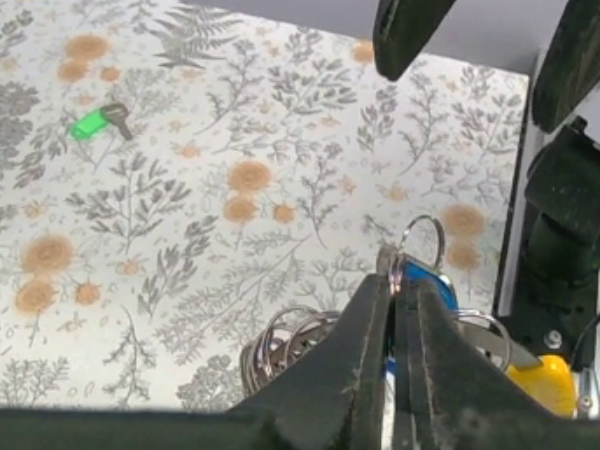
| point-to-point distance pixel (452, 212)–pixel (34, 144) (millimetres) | 397 |
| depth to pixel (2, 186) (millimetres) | 647 |
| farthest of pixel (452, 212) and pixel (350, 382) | pixel (452, 212) |
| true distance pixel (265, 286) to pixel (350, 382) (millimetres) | 488 |
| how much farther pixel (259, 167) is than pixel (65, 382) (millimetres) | 135 |
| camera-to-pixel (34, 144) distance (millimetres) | 679 |
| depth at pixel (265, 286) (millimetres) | 573 |
